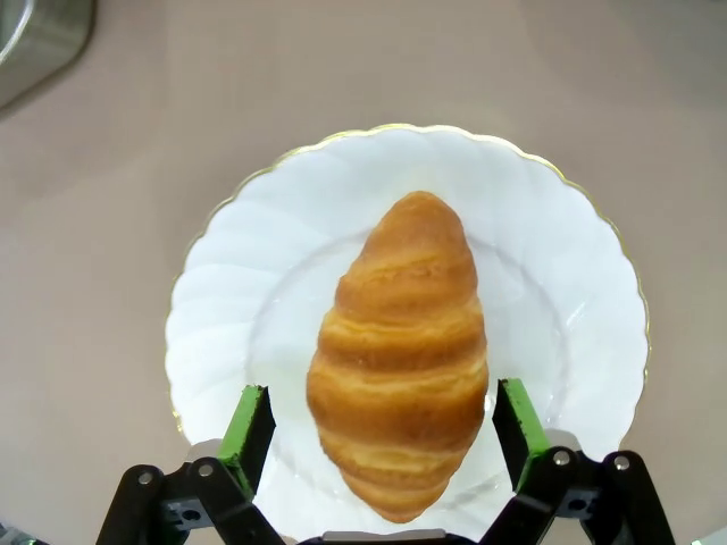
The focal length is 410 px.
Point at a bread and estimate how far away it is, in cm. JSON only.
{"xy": [398, 342], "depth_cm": 13.3}
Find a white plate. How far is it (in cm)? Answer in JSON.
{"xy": [228, 285], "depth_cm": 16.6}
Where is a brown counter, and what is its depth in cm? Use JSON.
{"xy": [103, 170], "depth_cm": 17.2}
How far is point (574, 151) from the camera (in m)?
0.15
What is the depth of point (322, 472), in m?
0.19
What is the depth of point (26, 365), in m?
0.21
